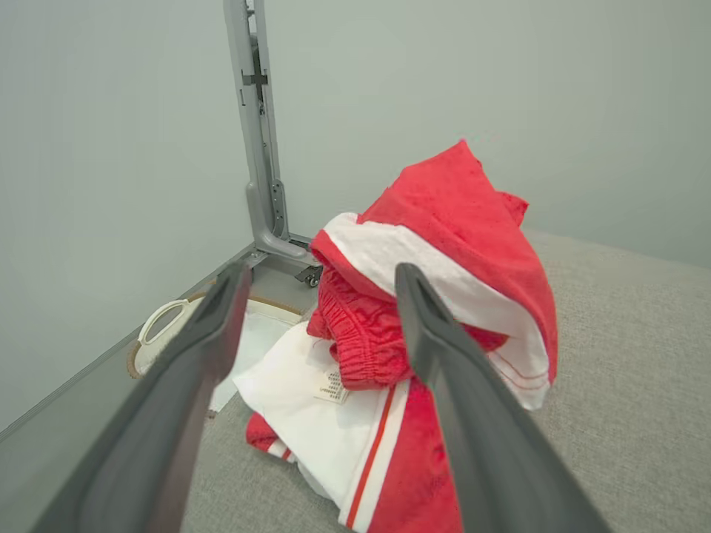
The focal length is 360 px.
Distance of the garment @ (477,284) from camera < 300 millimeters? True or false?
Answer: True.
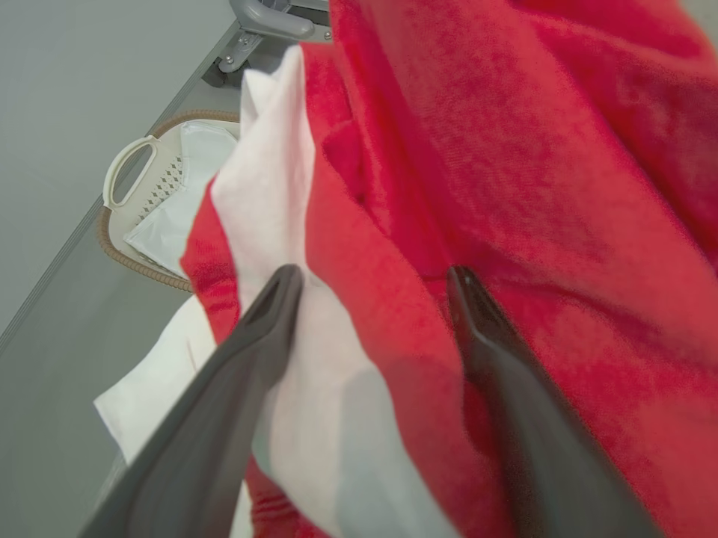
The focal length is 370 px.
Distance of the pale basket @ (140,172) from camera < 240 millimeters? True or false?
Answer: False.
